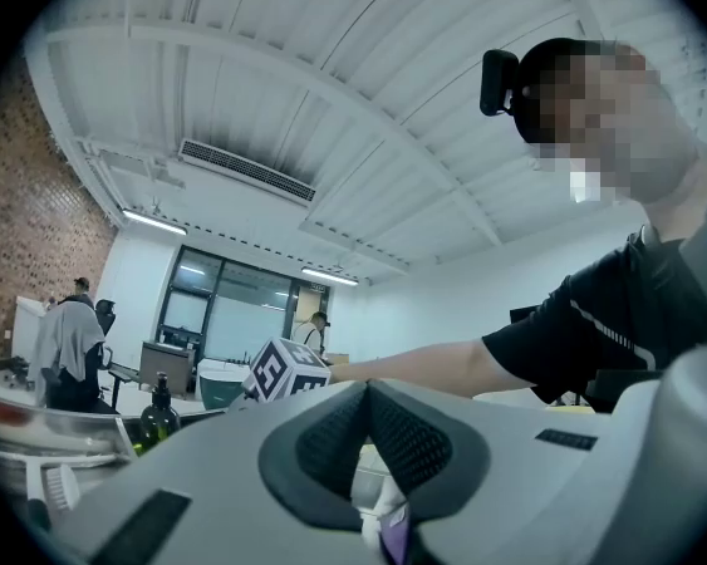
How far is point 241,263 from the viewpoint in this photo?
534.1 centimetres

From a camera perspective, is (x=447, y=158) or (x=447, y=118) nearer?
(x=447, y=118)

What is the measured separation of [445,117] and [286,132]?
5.990ft

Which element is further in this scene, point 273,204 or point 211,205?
point 211,205

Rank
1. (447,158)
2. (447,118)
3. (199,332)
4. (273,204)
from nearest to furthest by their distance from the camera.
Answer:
(447,118)
(447,158)
(273,204)
(199,332)

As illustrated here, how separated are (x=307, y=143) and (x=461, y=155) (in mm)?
1944

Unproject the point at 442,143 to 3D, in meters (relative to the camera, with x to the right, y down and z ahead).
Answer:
(1.026, -1.657, 1.802)

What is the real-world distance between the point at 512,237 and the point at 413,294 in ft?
9.02

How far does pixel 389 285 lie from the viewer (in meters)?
5.81

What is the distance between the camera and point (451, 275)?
13.315ft

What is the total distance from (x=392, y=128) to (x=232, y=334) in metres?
5.97

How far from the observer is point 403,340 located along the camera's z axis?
15.779 ft

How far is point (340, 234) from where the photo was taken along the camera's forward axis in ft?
13.45

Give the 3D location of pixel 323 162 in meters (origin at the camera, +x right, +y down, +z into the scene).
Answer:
(-0.434, -1.631, 2.338)

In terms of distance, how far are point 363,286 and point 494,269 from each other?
170.88 inches

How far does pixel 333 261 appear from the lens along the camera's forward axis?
5.57 metres

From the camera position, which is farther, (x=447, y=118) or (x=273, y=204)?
(x=273, y=204)

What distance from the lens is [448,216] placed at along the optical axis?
3.06m

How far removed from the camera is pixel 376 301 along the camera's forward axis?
6225 mm

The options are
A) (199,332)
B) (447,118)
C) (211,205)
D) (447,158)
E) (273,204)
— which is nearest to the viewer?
(447,118)

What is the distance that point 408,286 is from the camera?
5.15m

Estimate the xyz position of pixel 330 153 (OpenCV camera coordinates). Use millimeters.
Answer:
(-319, -1667, 2191)

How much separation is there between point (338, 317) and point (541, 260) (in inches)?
224.07
